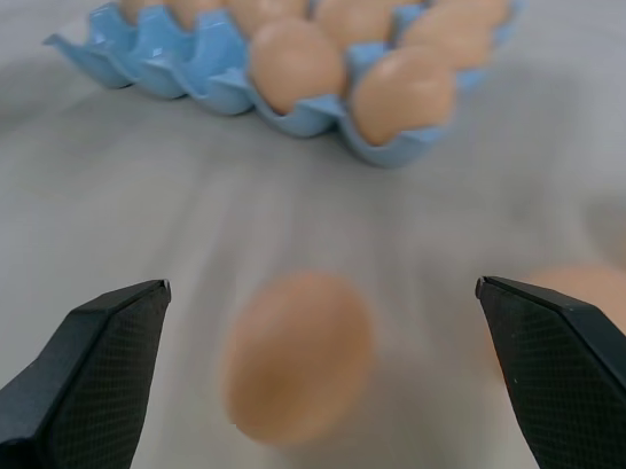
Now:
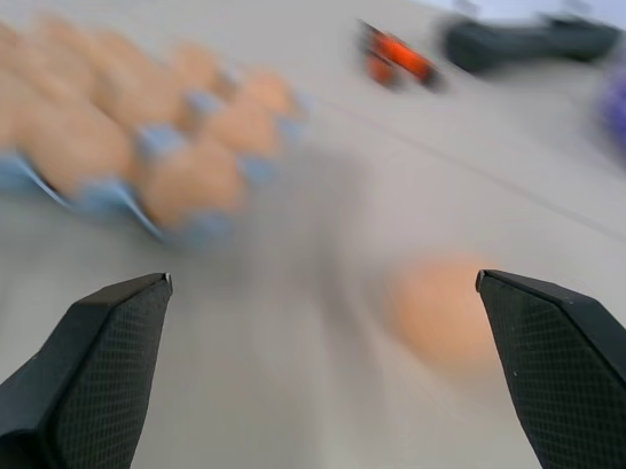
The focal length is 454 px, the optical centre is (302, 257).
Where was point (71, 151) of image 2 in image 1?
[280, 63]
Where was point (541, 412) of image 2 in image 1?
on the gripper
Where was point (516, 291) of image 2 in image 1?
on the gripper
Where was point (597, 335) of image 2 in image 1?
on the gripper
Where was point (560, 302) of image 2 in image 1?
on the gripper
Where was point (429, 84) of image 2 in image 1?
out of view
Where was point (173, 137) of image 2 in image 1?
[377, 45]
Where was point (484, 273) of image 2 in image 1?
on the gripper
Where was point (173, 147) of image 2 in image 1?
[380, 54]
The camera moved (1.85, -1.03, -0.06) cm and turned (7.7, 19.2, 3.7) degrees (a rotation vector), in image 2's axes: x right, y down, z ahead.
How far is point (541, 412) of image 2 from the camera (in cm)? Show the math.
Same point in image 1: it moves with the camera, so can't triangulate
Depth by eye ≈ 7.7 cm
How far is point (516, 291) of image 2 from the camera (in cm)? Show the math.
Same point in image 1: it moves with the camera, so can't triangulate
Depth by eye ≈ 8.8 cm
